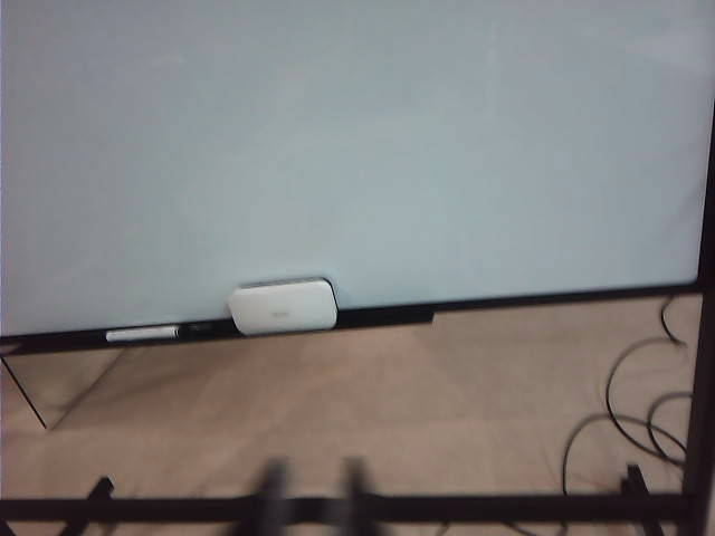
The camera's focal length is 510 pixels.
### What's the front-to-back distance from the surface at (640, 109) to the surface at (292, 153), relative to the camera? In mm, please.
73

### What's the front-to-back distance from the surface at (153, 233) to the surface at (105, 409), relative to the camera? In mm, please.
1136

### Give me the range from the camera to the surface at (640, 315). In mm, please.
1590

